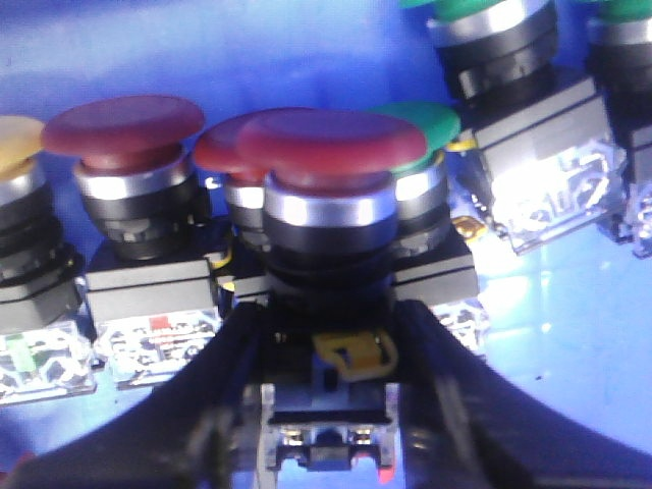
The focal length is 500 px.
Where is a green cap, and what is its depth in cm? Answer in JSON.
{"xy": [433, 122], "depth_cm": 12.5}
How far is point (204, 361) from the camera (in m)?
0.090
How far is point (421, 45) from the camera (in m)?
0.145
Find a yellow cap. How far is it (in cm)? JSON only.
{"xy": [12, 143], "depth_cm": 11.9}
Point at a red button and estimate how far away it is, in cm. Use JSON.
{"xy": [331, 143], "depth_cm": 9.0}
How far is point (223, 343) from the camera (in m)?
0.098
